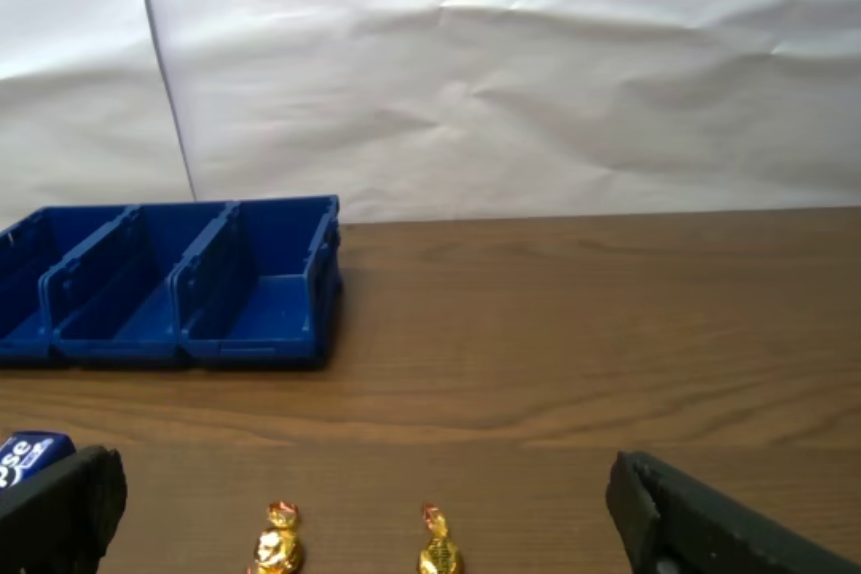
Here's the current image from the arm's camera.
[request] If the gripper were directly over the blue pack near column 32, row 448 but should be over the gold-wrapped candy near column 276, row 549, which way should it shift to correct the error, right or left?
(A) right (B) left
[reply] A
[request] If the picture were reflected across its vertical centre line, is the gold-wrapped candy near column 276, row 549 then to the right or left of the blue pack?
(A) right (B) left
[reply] B
